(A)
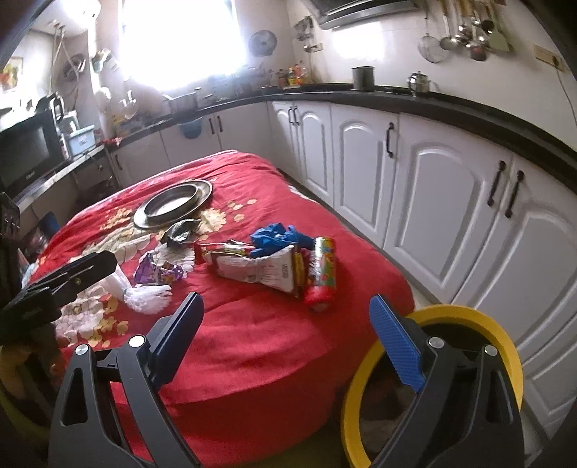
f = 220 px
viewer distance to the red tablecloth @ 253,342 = 0.20 m
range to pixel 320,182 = 1.25 m
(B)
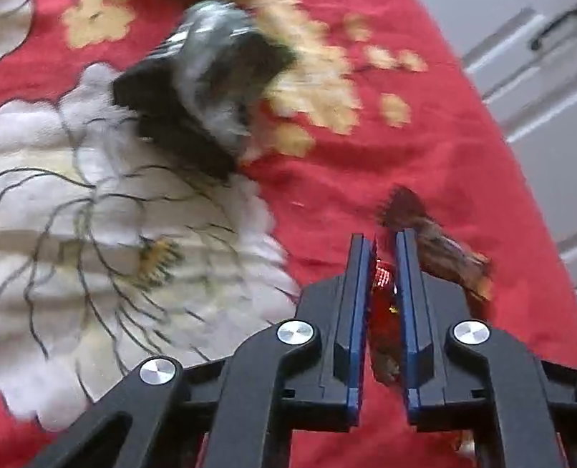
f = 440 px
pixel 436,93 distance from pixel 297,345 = 0.20 m
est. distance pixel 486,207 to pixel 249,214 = 0.15 m
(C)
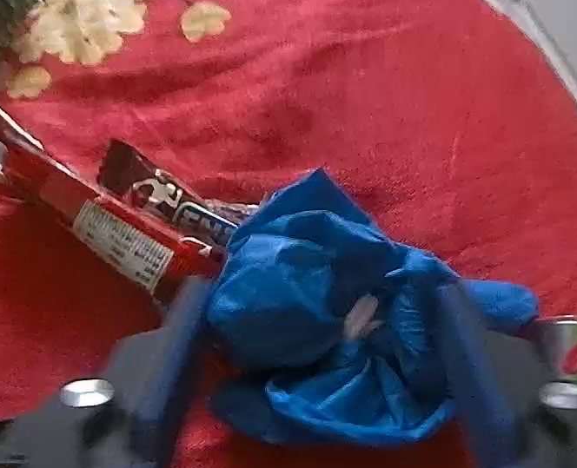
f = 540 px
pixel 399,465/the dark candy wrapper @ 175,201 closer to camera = Pixel 399,465
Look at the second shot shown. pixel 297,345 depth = 0.08 m
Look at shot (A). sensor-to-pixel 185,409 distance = 0.15 m
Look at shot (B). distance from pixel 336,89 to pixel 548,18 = 0.64 m
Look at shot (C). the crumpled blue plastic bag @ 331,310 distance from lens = 0.12 m
